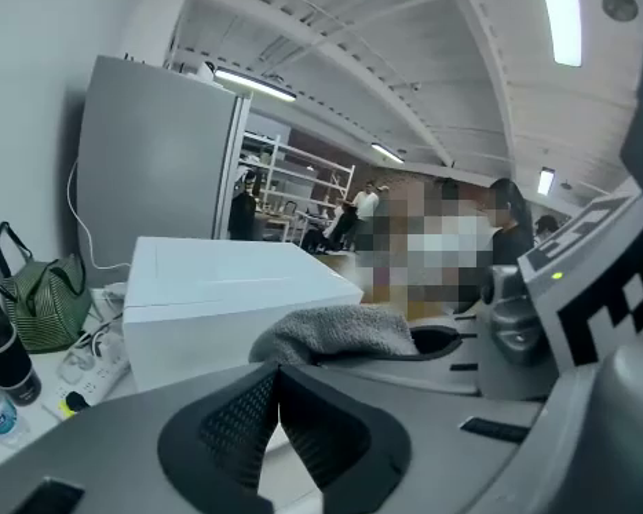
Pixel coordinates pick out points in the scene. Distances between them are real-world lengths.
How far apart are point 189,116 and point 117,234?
49.1 cm

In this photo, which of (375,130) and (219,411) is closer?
(219,411)

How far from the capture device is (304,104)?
3.083 meters

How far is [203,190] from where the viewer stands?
67.6cm

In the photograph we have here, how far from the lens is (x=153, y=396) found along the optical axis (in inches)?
2.07

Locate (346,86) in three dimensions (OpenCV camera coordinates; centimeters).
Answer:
(42.8, -234.8, 241.1)

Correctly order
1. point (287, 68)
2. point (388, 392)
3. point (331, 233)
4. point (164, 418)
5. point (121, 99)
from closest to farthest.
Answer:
point (164, 418) < point (388, 392) < point (121, 99) < point (287, 68) < point (331, 233)

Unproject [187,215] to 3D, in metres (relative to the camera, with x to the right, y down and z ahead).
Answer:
(-0.492, -0.155, 0.662)

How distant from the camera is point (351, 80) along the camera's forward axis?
2.253 metres

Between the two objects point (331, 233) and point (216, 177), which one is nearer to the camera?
point (216, 177)

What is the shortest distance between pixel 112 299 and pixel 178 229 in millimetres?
347

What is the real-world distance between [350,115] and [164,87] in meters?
3.523

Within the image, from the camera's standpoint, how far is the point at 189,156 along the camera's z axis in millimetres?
600

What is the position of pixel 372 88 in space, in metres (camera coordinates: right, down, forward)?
(0.725, -2.111, 2.218)

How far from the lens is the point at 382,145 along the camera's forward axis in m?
4.017

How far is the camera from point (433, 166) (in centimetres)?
413.9

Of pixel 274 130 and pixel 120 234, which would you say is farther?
pixel 274 130

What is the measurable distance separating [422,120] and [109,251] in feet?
12.991

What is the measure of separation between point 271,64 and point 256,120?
3.942 feet

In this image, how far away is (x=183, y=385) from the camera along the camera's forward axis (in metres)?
0.066

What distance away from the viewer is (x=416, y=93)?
7.362 feet

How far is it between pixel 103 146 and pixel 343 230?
125.06 inches

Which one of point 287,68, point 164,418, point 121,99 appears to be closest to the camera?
point 164,418
